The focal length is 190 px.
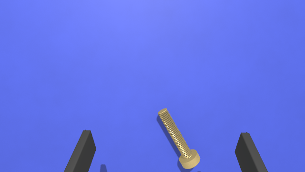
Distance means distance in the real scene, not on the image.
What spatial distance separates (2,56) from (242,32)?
0.266 metres

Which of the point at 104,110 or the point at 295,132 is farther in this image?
the point at 295,132

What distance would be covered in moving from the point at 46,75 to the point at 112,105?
7.8 cm

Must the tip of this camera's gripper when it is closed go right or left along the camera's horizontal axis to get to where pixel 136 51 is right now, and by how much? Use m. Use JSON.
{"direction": "left", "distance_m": 0.026}

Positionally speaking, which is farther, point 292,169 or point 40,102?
point 292,169

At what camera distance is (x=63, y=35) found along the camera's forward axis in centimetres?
20.2

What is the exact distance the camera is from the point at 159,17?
0.209 m

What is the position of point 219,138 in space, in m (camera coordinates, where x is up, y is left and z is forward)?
(-0.064, -0.082, 0.230)

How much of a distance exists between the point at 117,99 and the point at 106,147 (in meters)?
0.058

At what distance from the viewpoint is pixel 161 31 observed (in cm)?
21.1

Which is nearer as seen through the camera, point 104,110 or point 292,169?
point 104,110

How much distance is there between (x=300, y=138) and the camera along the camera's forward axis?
240 millimetres

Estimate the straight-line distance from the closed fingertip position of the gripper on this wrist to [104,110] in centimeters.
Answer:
10.0

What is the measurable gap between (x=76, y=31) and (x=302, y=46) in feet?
0.866

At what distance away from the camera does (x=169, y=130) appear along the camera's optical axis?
0.208m

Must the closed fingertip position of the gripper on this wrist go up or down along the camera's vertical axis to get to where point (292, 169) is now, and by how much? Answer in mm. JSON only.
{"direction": "down", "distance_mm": 69}

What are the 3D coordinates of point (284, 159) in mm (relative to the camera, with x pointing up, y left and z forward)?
(-94, -169, 241)

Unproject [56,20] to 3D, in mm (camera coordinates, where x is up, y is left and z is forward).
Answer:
(70, 102, 200)

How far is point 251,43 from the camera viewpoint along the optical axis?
0.728 feet

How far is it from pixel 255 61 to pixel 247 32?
0.117 ft

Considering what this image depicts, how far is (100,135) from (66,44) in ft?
0.353

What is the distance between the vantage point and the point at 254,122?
0.232 m

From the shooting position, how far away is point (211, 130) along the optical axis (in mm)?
228

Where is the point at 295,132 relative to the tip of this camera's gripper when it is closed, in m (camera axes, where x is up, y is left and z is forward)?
(-0.019, -0.173, 0.100)

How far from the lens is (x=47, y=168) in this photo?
0.215 metres
